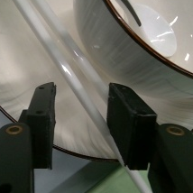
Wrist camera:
(1) Estimate the distance between the camera and the spot at (167,14). Report lengths in mm.
Solution: 160 mm
(2) From where the camera stands, is the spot at (164,133) or the spot at (83,17) closer?
Solution: the spot at (164,133)
(3) Is the spot at (155,186) or the spot at (65,98) the nearer one?
Solution: the spot at (155,186)
(4) Which one is more in the foreground, the spot at (98,24) or the spot at (0,2)?
Solution: the spot at (98,24)
(5) I need the actual distance from the spot at (65,98) to the spot at (155,186), not the on-screen one. Report lengths in mm.
Solution: 71 mm
